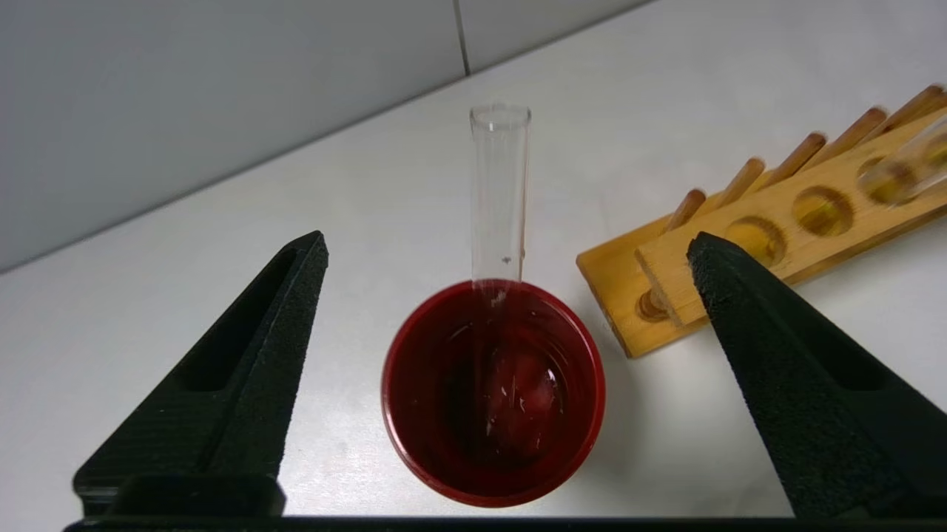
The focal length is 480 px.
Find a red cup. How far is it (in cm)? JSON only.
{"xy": [491, 375], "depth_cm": 25.7}
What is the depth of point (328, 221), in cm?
31.5
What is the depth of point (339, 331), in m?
0.29
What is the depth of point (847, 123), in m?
0.29
